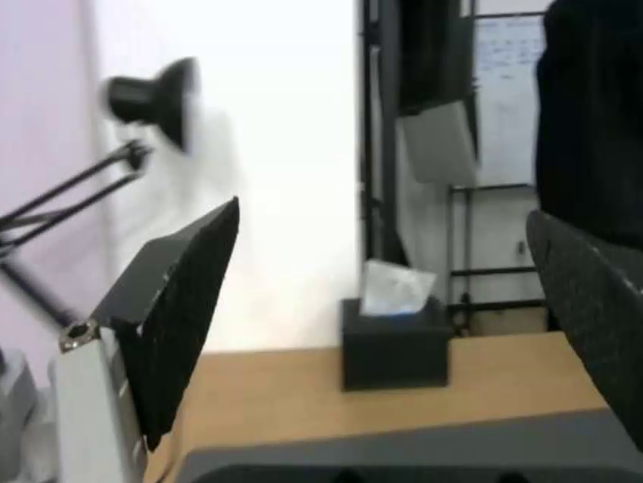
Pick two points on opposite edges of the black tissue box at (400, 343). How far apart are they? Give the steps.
Actual size ≈ 19.2 cm
Endpoints: (342, 345), (448, 342)
Size in pixels = sqrt((448 - 342)^2 + (345 - 342)^2) = 106 px
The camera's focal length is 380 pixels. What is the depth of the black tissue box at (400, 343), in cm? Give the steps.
Depth = focal length * actual size / size in pixels = 380 * 19.2 / 106 = 68.8 cm
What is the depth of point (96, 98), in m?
0.750
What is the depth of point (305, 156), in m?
0.793
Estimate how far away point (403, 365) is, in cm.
67.7
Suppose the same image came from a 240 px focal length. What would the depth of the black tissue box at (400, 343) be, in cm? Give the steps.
Depth = focal length * actual size / size in pixels = 240 * 19.2 / 106 = 43.5 cm
